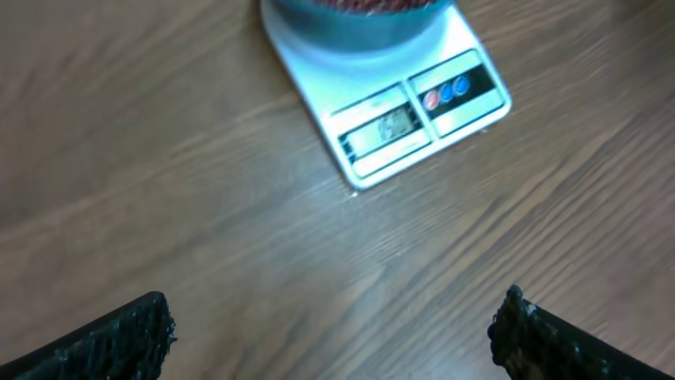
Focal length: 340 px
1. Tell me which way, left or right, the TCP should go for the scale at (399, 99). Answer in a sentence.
In the photo, the scale at (399, 99) is found to the right of the gripper.
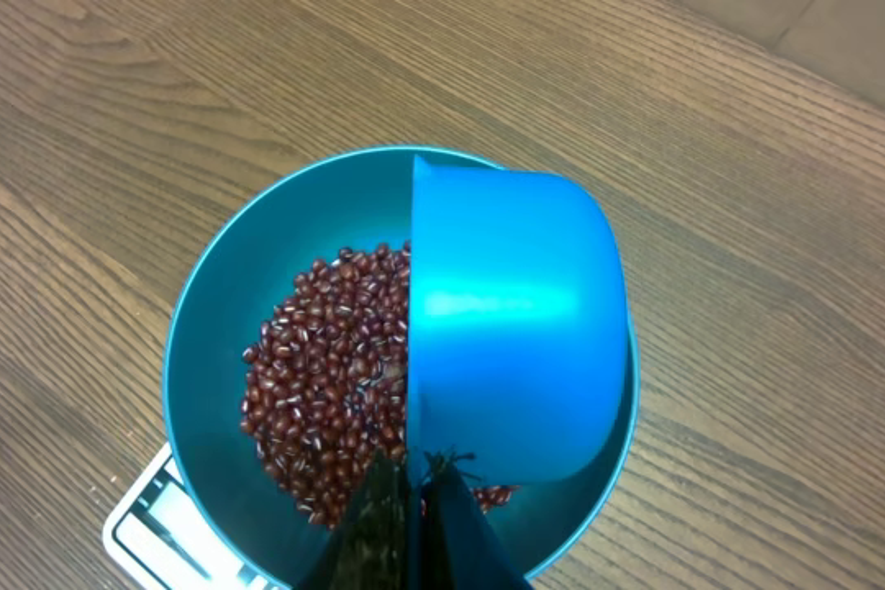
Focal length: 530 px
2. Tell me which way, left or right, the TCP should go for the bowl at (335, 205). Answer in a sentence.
In the photo, the bowl at (335, 205) is found to the left of the gripper.
